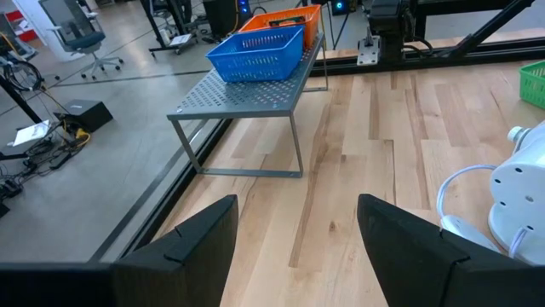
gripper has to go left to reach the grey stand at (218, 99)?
Yes.
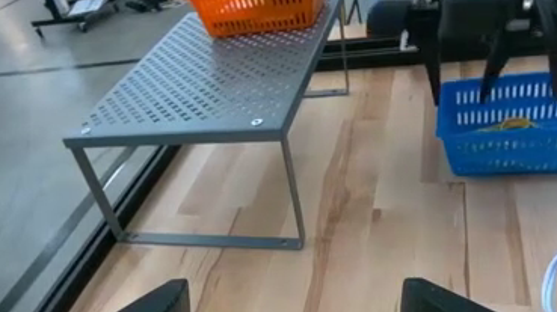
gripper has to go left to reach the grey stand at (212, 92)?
Yes.
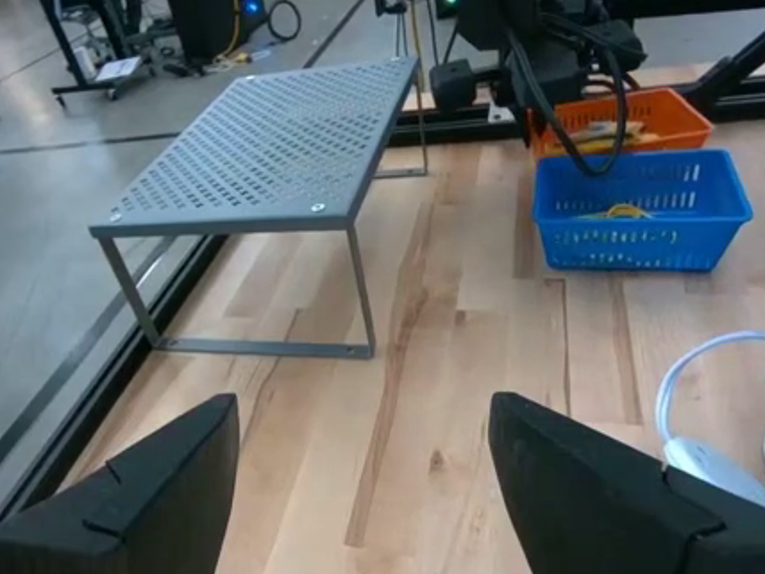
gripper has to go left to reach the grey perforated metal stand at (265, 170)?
Yes.
